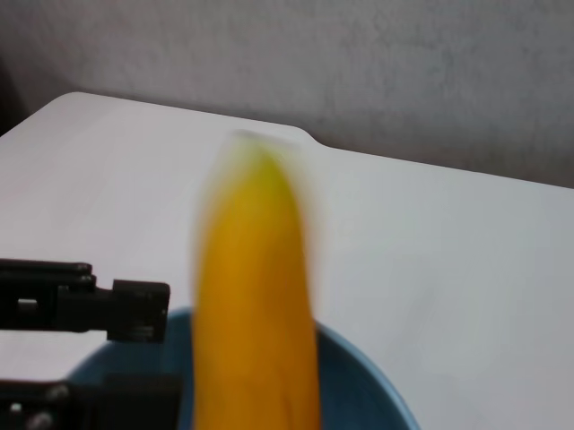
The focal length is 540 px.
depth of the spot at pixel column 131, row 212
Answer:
approximately 53.6 cm
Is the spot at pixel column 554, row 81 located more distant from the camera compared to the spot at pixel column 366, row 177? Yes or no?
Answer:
no
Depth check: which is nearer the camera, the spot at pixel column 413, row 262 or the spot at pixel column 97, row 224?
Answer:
the spot at pixel column 413, row 262
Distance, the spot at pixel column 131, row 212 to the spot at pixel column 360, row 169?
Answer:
approximately 22.7 cm
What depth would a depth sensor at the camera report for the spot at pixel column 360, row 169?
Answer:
approximately 51.6 cm
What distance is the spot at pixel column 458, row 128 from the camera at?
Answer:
approximately 50.0 cm
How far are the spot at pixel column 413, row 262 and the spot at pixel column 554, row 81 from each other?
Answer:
approximately 18.0 cm
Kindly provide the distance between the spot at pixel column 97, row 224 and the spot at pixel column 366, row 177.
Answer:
approximately 26.4 cm
